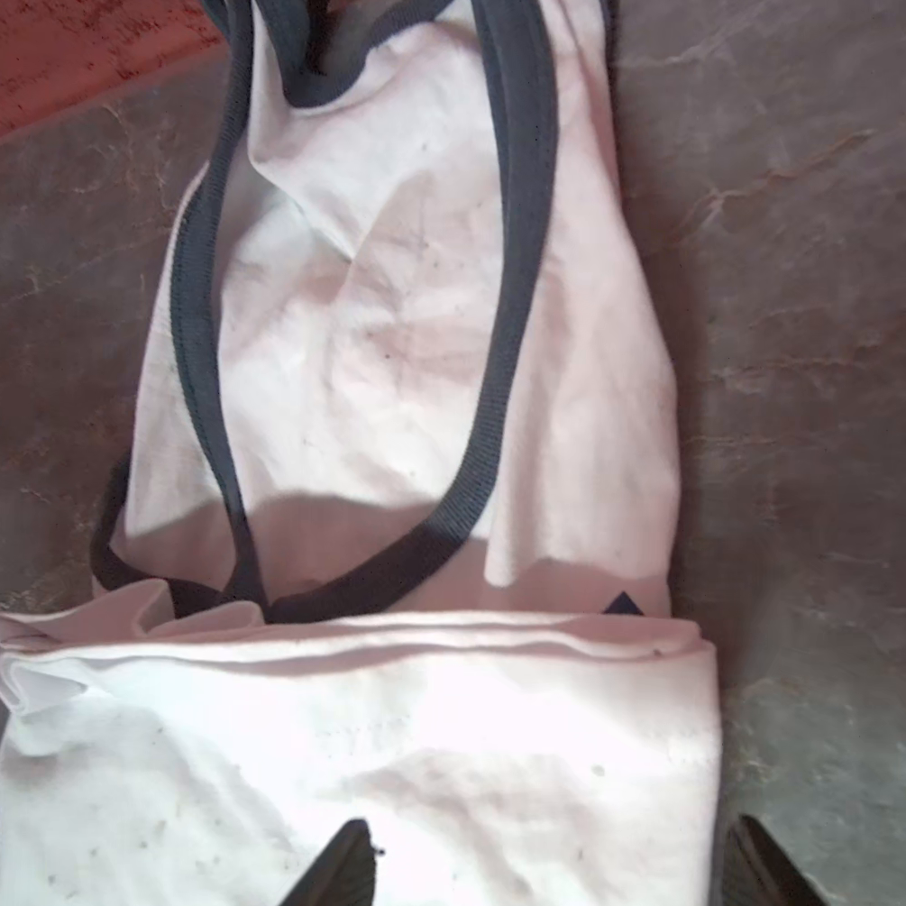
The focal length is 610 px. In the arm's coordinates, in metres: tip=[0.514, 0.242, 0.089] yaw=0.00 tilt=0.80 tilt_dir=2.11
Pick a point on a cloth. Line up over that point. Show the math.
Cloth: at (505, 721)
Where the gripper would land: (636, 788)
Error right in the picture ≈ -0.029 m
Error up in the picture ≈ 0.013 m
Picture right, in the arm's axes = (cos(yaw), sin(yaw)) = (cos(0.00), sin(0.00)) = (1.000, 0.000)
Picture up, in the arm's axes = (-sin(yaw), cos(yaw)) = (0.000, 1.000)
Move = error right × picture right + error up × picture up = -0.029 × (1.000, 0.000) + 0.013 × (0.000, 1.000) = (-0.029, 0.013) m
Goal = tip + move = (0.514, 0.242) + (-0.029, 0.013) = (0.485, 0.255) m
Distance to move = √((-0.029)² + 0.013²) = 0.032 m
Lined up to begin with (within 0.02 m)? 0.032 ≥ 0.02, so no
